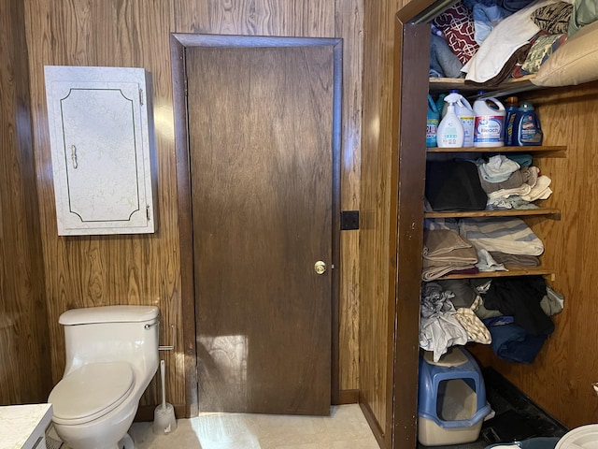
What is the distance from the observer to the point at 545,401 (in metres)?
2.42

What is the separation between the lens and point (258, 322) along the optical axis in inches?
95.3

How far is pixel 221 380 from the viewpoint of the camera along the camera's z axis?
8.13 feet

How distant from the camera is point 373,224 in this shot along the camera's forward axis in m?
2.24

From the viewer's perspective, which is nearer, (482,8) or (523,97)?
(482,8)

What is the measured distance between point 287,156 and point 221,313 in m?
0.89

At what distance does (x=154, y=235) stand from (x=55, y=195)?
0.49 m

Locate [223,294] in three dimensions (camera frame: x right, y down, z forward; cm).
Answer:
(-40, 37, 240)

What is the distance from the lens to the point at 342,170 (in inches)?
94.6

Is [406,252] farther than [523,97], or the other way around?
[523,97]

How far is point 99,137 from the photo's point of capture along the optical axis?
2.15 metres

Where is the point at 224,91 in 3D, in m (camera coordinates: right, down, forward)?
(-0.37, -0.66, 2.25)

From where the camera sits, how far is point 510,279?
7.86 feet

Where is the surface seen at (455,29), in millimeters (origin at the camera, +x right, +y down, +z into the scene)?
(698, -869, 2033)

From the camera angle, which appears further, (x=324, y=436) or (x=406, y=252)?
(x=324, y=436)

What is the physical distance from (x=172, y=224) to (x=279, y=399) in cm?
111

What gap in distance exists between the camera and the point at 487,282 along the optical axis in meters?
2.37

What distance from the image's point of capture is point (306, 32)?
7.48 feet

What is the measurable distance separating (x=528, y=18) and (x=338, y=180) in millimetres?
1097

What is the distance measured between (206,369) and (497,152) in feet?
6.31

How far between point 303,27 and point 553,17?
111 cm
